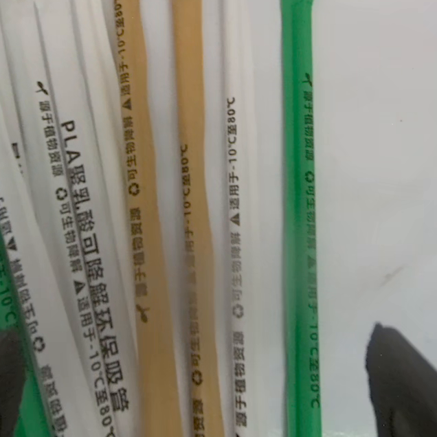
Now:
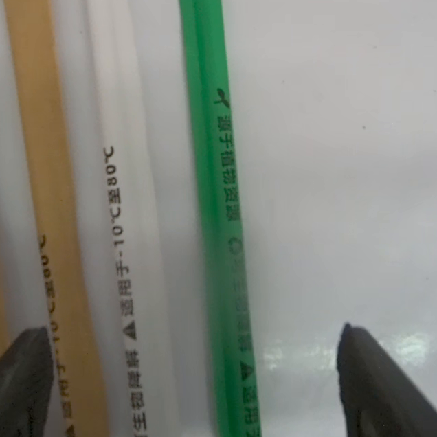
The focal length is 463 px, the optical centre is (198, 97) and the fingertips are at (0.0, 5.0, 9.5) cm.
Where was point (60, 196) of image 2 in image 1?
[197, 121]
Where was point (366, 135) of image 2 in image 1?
[403, 127]
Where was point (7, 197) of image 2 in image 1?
[161, 117]
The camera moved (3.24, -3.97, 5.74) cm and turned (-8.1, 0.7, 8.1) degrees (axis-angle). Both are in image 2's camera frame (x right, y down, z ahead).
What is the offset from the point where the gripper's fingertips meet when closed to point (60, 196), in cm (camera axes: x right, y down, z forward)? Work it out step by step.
In image 1: (197, 121)
Lens distortion: small
Without the rotation = (197, 121) rotated by (8.1, -0.7, -8.1) degrees = (190, 56)
Parallax in y = 56 − 196 = -140 px
Pixels from centre = 56 − 97 = -41 px
Depth = (focal length × move down − pixels from centre × move ahead) / parallax = (463 × (-3.97) − (-41) × 5.74) / (-140) = (-1838.11 − (-235.34)) / (-140) = -1602.77 / (-140) = 11.4 cm
Right of the camera = (x − centre x) × depth / focal length = (60 − 198) × 11.4 / 463 = -3.4 cm
Down from the camera = (y − centre y) × depth / focal length = (196 − 97) × 11.4 / 463 = 2.4 cm
From the fingertips = (right, down, depth) − fingertips = (-3.4, 2.4, 11.4) − (0.0, 5.0, 9.5) = (-3.4, -2.6, 1.9) cm
Between the fingers? no
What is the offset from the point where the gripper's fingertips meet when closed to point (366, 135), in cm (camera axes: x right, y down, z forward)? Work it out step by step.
In image 1: (403, 127)
Lens distortion: small
Without the rotation = (403, 127) rotated by (8.1, -0.7, -8.1) degrees = (395, 33)
Parallax in y = 33 − 135 = -102 px
Pixels from centre = 33 − 97 = -64 px
Depth = (focal length × move down − pixels from centre × move ahead) / parallax = (463 × (-3.97) − (-64) × 5.74) / (-102) = (-1838.11 − (-367.36)) / (-102) = -1470.75 / (-102) = 14.4 cm
Right of the camera = (x − centre x) × depth / focal length = (366 − 198) × 14.4 / 463 = 5.2 cm
Down from the camera = (y − centre y) × depth / focal length = (135 − 97) × 14.4 / 463 = 1.2 cm
From the fingertips = (right, down, depth) − fingertips = (5.2, 1.2, 14.4) − (0.0, 5.0, 9.5) = (5.2, -3.8, 4.9) cm
Between the fingers? no
